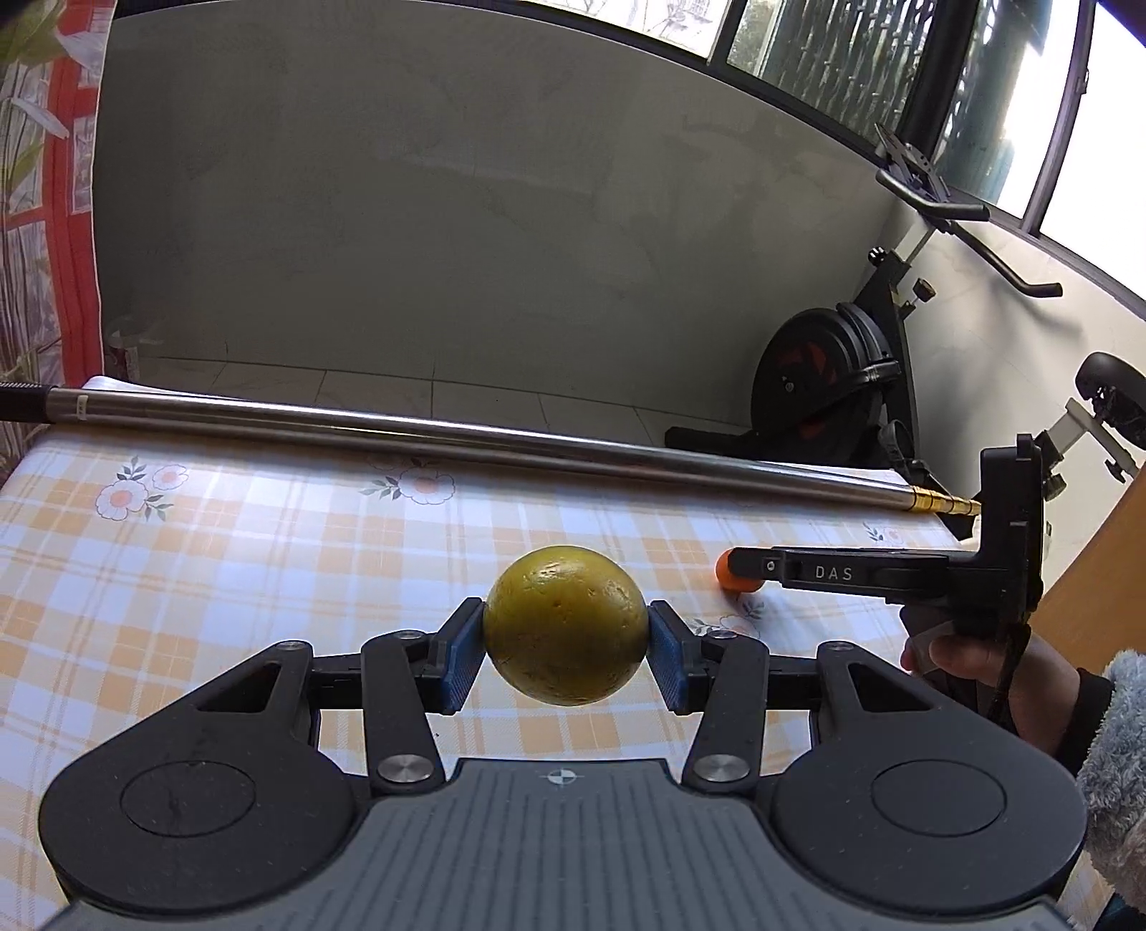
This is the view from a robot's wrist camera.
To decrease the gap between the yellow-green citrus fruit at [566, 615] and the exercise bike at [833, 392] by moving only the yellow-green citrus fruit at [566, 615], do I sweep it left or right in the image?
right
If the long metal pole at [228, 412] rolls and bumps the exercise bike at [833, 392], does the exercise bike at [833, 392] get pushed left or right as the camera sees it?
right
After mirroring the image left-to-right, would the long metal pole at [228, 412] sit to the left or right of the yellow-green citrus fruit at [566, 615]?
right
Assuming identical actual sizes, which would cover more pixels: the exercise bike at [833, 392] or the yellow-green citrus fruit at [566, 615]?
the yellow-green citrus fruit
